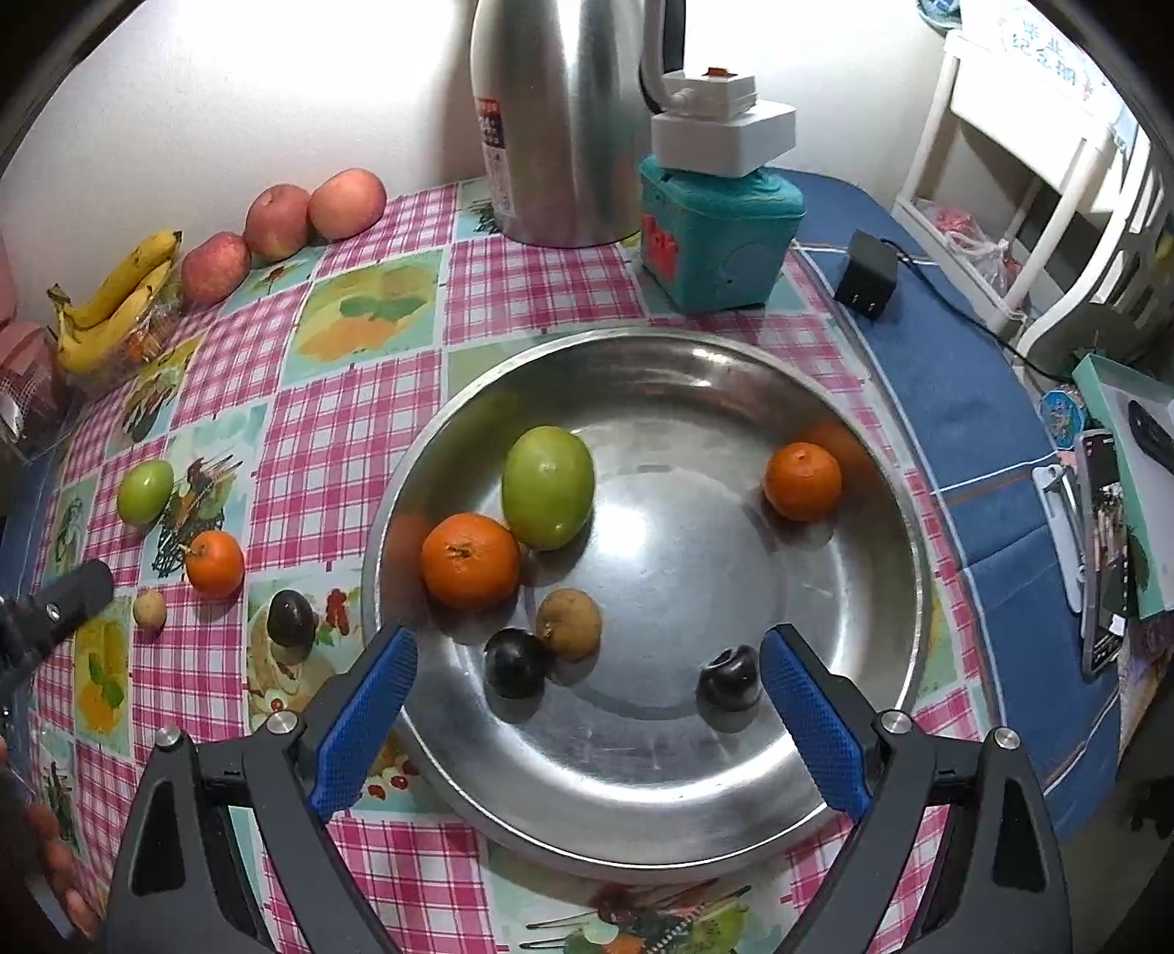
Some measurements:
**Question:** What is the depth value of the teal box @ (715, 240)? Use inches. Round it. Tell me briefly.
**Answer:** 8 inches.

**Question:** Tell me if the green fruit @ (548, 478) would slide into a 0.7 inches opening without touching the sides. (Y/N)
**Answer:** N.

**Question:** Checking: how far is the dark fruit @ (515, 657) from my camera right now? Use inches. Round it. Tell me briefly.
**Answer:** 6 inches or so.

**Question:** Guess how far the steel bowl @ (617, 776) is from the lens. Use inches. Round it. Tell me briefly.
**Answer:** 6 inches.

